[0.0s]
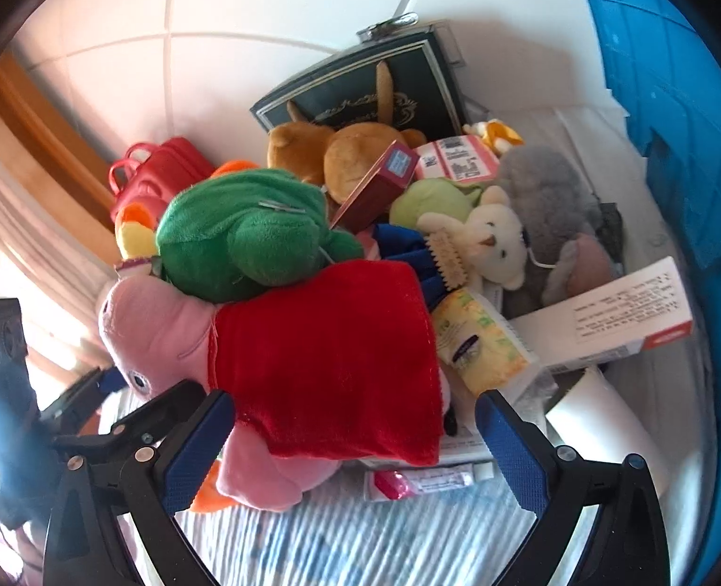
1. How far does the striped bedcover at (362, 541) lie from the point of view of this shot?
6.1 in.
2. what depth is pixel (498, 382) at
5.1 in.
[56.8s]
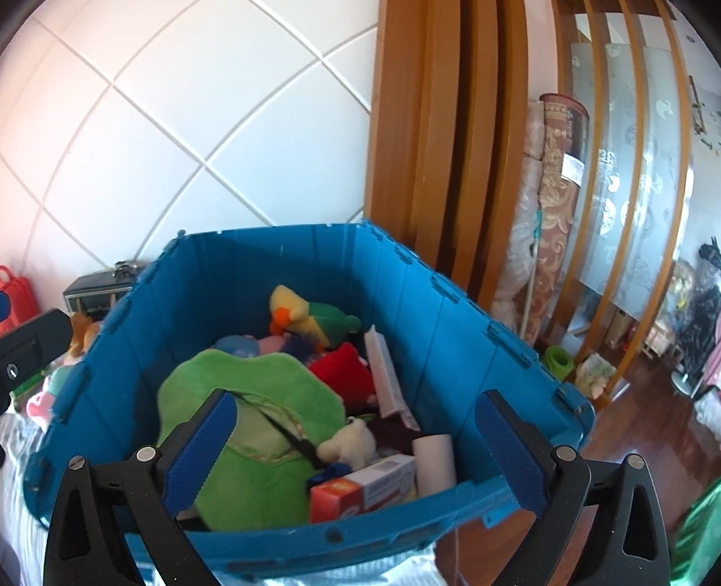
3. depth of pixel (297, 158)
27.4 in.
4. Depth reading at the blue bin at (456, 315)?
12.2 in.
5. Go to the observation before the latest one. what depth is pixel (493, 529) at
5.0 in.
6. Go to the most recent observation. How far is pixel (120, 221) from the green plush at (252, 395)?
28.2 in.
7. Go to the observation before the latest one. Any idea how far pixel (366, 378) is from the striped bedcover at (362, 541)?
6.2 in.
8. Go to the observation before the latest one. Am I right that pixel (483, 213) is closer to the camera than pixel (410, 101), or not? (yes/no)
Yes.
